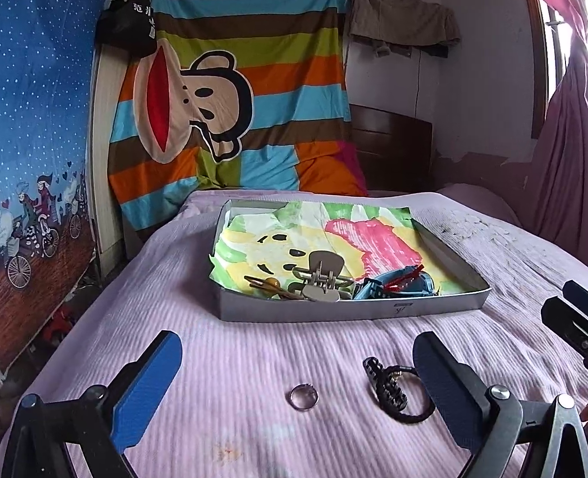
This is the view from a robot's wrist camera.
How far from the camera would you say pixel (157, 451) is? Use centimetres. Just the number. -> 10.5
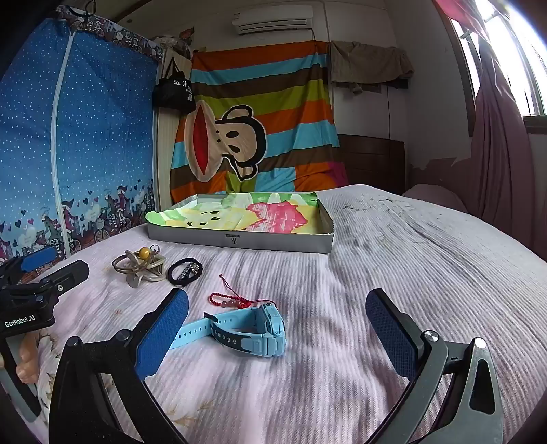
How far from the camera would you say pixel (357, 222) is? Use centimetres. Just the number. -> 41.1
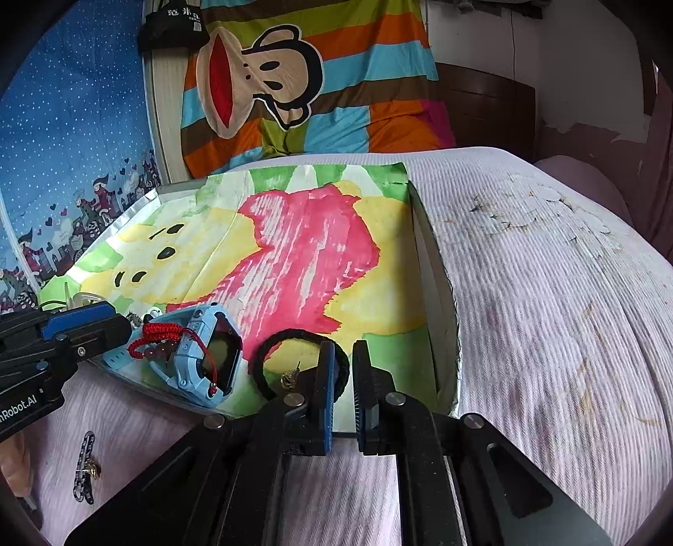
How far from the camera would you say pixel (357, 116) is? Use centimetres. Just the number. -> 96.8
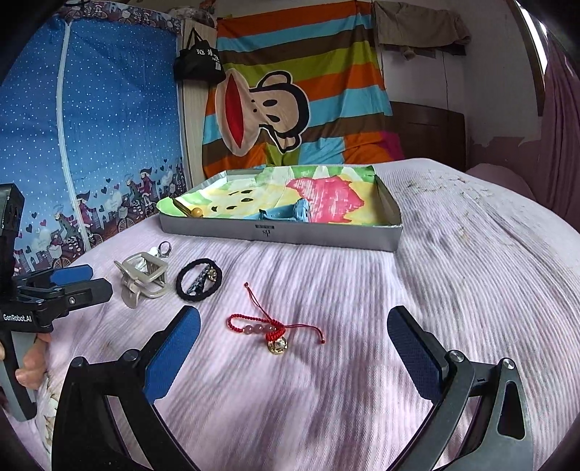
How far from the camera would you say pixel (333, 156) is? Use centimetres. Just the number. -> 121.8
